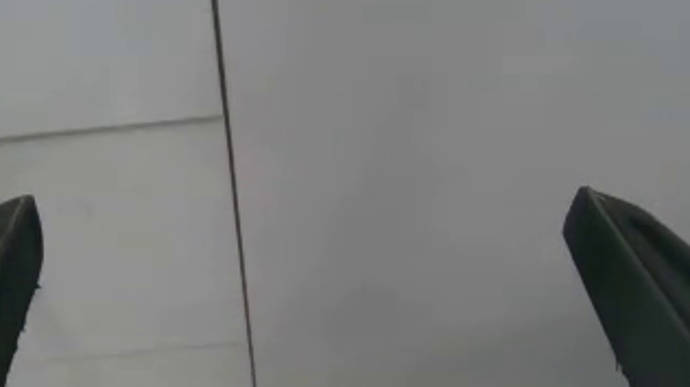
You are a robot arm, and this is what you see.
For this image, determine the depth of the point at (629, 235). (Unit: cm) Number only.
11.7
distance camera the point at (191, 348)
(Unit: cm) Number only.
53.1
Is the gap between the camera and the point at (531, 357) smaller than 100 cm?
yes
How far does the point at (276, 18) lie from the point of view of this shot (cm)? Number only.
32.9
